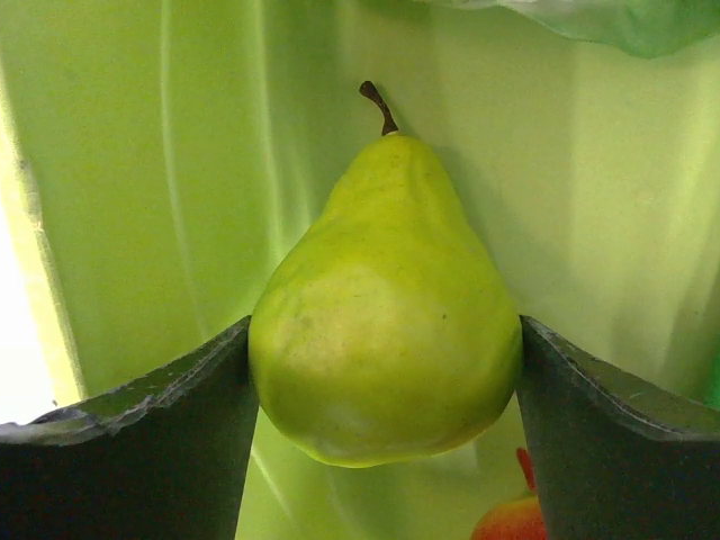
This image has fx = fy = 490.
[INFO] pixel [322, 471] z distance from camera: 184 millimeters
[INFO] pixel [252, 297] depth (from camera): 158 millimeters
[INFO] distance from camera to pixel [655, 421]: 70 millimeters
[INFO] line length pixel [107, 513] to pixel [359, 494]: 136 millimeters
[INFO] more distant: pixel [187, 294] or pixel [284, 510]: Pixel [284, 510]
[INFO] estimated depth of pixel [359, 494]: 188 millimeters
[INFO] pixel [107, 513] camera range: 67 millimeters
